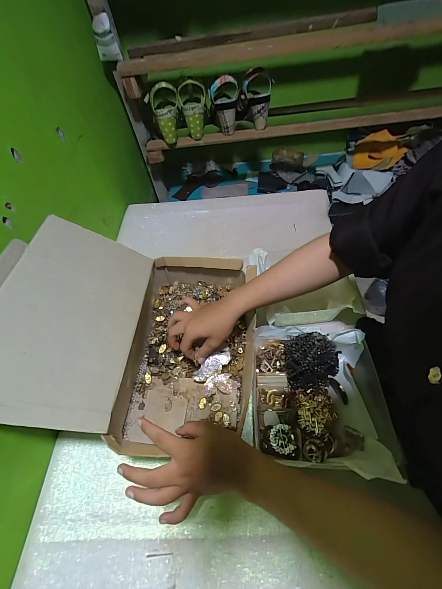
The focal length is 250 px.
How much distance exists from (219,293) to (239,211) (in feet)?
0.994

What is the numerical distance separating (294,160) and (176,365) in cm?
95.7

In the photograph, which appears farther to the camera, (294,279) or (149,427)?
(294,279)

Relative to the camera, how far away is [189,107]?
2.225ft

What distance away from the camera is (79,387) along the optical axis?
341 millimetres

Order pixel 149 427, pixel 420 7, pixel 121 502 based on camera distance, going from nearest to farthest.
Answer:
pixel 149 427 < pixel 121 502 < pixel 420 7

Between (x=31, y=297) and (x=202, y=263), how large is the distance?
284 millimetres

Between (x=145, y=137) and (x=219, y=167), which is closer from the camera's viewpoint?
(x=145, y=137)

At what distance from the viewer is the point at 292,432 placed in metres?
0.364

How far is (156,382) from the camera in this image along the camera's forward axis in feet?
1.540

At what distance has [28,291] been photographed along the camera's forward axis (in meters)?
0.359

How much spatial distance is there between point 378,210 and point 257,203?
1.540 ft

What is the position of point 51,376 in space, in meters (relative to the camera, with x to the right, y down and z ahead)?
(-0.223, 0.109, 0.330)

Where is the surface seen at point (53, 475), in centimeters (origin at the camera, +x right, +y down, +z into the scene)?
(-26.7, 28.9, 39.8)

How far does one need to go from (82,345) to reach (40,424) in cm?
10.7

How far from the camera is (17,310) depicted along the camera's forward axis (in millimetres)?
341

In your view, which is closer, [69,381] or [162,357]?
[69,381]

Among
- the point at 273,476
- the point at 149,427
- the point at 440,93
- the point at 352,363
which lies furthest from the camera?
the point at 440,93

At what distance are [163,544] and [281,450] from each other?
0.699 feet

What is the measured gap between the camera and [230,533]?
35.4cm

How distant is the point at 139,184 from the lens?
37.16 inches

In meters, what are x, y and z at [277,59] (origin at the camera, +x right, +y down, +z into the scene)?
(0.156, -0.645, 0.687)

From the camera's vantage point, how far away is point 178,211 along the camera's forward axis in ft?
2.431
